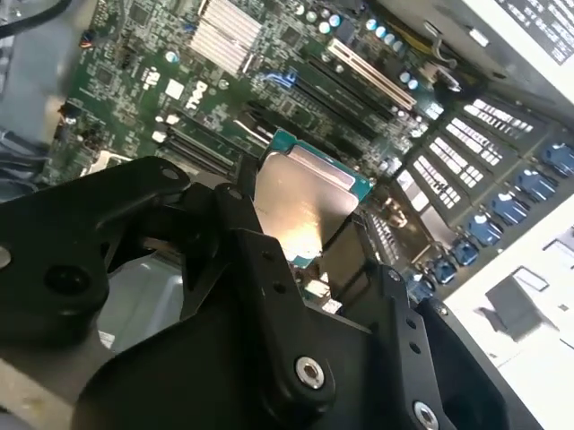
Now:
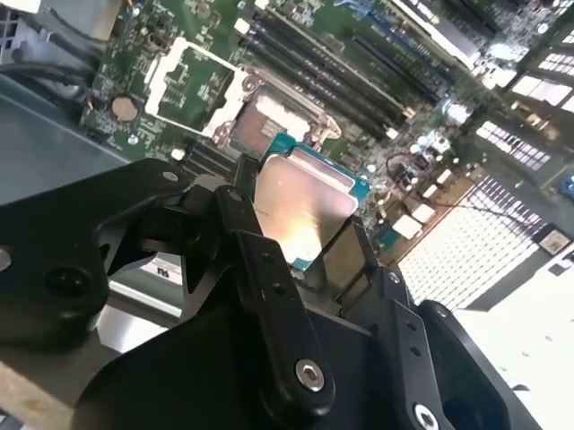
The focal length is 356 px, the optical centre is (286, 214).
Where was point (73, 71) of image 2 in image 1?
[27, 160]
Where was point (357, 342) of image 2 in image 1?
on the gripper
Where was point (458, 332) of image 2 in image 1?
on the gripper
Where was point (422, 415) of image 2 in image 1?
on the gripper
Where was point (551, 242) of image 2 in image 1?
hidden
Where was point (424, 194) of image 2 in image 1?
hidden
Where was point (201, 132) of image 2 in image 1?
hidden
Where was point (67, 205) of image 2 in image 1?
on the gripper
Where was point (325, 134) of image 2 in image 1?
hidden
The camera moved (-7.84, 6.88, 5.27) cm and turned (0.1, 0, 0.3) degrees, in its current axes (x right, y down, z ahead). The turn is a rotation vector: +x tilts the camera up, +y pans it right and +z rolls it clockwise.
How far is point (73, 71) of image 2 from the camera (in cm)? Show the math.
In image 1: (27, 160)
Lens distortion: small
With the camera's turn undone = (27, 160) rotated by (-0.1, 0, -0.3) degrees = (27, 162)
Shift in y = 162 - 71 = 91 px
Pixels from centre = 162 - 214 = -52 px
Depth = (focal length * move down - pixels from centre * move ahead) / shift = (356 * 6.88 - (-52) * 5.27) / 91 = (2449.28 - (-274.04)) / 91 = 2723.32 / 91 = 29.9 cm
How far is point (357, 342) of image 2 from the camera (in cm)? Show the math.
In image 1: it moves with the camera, so can't triangulate
Estimated depth ~ 8.4 cm
